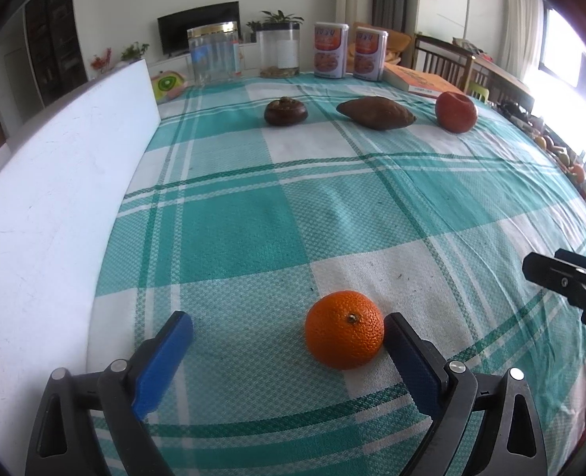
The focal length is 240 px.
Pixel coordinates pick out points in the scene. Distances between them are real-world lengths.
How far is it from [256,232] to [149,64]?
9.523ft

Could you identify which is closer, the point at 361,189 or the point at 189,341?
the point at 189,341

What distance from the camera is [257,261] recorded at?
13.5cm

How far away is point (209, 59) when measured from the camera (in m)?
0.328

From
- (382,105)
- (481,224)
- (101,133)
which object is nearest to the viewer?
(101,133)

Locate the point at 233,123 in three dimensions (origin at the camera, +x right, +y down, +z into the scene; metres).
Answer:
(-0.067, -0.132, 0.251)

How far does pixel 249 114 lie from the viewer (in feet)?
0.879

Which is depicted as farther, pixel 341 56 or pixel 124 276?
pixel 341 56

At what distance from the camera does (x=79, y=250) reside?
0.105m

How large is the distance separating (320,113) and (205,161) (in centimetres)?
15.5

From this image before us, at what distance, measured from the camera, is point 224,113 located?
0.273 m

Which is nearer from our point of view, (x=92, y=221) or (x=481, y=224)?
(x=92, y=221)

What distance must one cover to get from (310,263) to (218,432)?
100 mm

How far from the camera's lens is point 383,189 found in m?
0.177

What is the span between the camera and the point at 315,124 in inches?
9.63

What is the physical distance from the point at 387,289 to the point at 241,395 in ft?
0.301

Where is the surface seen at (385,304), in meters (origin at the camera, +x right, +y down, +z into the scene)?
(0.049, 0.034, 0.118)

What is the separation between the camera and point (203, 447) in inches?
2.81

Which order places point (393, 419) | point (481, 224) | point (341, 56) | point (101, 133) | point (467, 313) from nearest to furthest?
1. point (393, 419)
2. point (467, 313)
3. point (101, 133)
4. point (481, 224)
5. point (341, 56)

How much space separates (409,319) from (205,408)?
0.359 feet

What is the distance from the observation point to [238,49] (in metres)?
0.330

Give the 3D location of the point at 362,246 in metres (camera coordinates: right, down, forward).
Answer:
(0.042, 0.005, 0.142)

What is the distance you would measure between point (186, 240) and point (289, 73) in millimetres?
404
